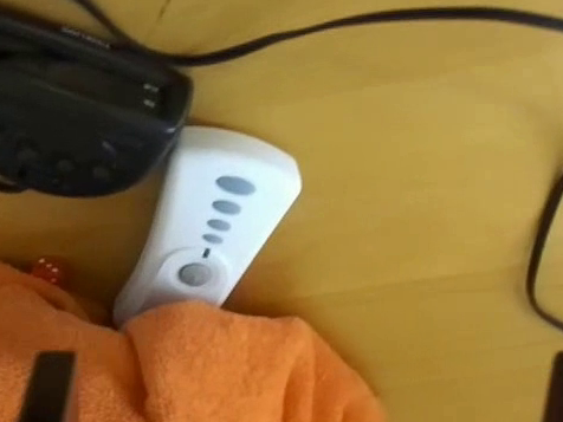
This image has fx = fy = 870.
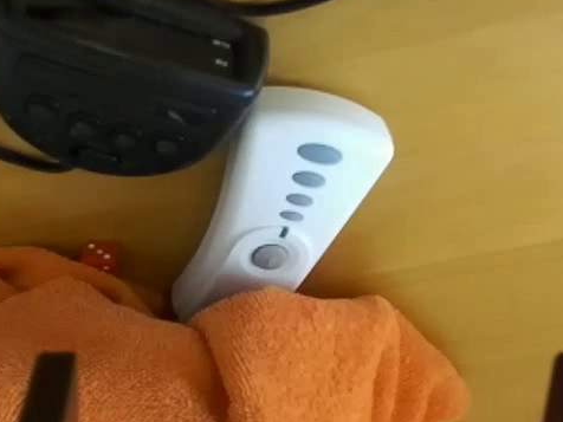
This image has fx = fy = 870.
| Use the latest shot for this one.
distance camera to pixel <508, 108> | 368 mm |
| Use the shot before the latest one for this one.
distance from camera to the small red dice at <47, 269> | 428 mm |
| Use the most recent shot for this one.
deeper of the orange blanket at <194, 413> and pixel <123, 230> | Pixel <123, 230> |
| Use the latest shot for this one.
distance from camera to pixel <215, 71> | 298 mm |
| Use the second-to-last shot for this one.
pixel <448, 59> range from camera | 389 mm |
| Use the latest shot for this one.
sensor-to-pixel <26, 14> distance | 274 mm |
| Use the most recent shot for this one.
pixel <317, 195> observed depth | 342 mm |
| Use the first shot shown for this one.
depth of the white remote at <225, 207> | 383 mm |
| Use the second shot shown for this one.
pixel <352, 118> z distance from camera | 337 mm |
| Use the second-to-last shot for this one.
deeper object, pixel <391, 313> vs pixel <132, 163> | Pixel <391, 313> |
